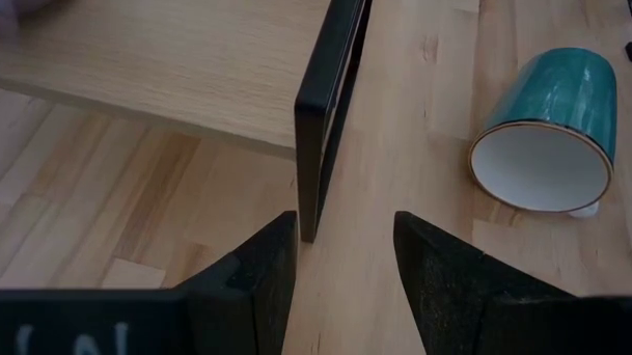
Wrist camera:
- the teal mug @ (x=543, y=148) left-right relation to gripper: right
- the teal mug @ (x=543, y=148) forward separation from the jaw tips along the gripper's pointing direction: 13.9 cm
